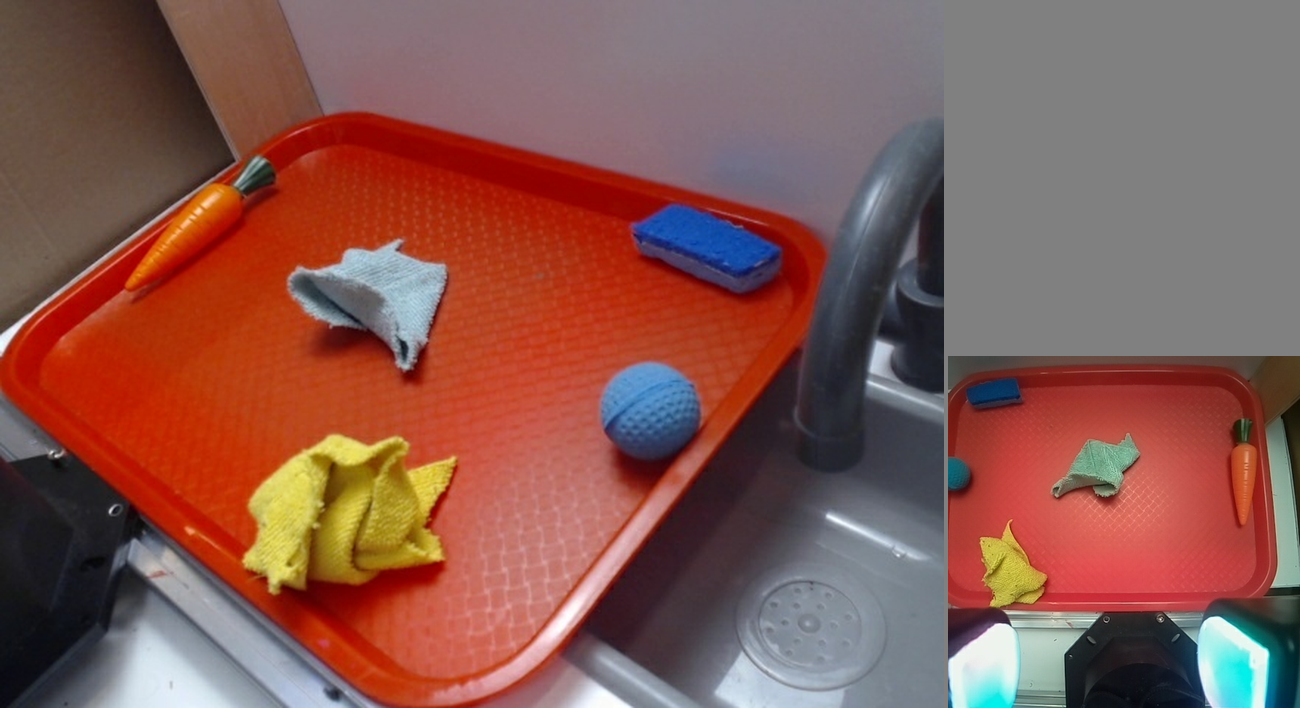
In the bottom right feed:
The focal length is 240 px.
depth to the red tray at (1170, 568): 11.6 inches.
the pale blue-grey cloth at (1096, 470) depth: 10.8 inches.
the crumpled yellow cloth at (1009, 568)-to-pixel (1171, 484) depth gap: 2.8 inches.
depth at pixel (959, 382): 11.5 inches.
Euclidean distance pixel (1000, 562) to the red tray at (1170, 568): 7.5 inches.
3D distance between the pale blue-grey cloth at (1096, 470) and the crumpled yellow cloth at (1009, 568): 5.6 inches.
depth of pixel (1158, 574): 11.5 inches.
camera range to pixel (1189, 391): 12.7 inches.
